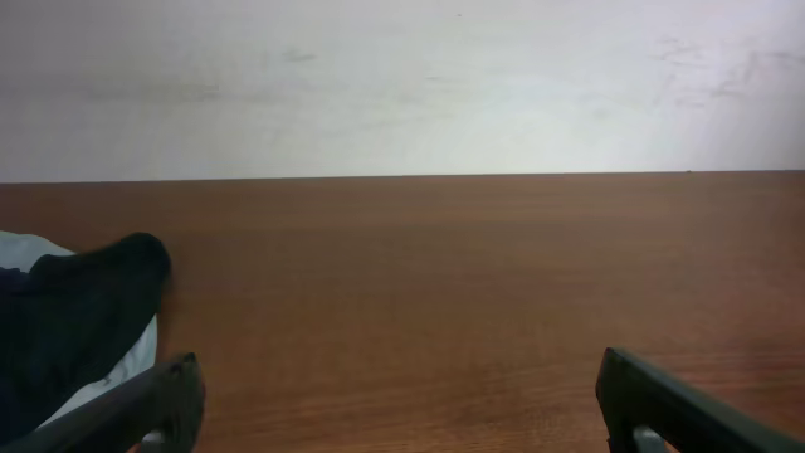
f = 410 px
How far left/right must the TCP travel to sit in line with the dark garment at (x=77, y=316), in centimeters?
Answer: 24.0 centimeters to the left
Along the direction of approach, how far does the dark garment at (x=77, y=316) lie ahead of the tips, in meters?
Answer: About 0.167 meters
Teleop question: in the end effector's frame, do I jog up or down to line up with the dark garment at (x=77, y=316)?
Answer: Down
